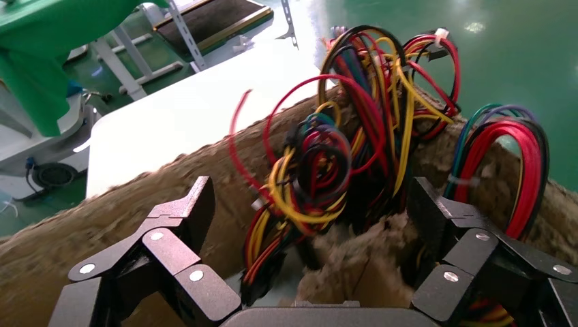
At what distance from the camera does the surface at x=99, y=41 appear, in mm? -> It's roughly 1088 millimetres from the lens.
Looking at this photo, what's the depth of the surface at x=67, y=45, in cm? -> Estimated at 100.3 centimetres.
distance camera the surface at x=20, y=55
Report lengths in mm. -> Looks like 999 millimetres.
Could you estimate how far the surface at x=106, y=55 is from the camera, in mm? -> Around 1135 millimetres.
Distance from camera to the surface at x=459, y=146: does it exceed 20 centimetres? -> no
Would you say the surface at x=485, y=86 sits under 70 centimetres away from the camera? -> no
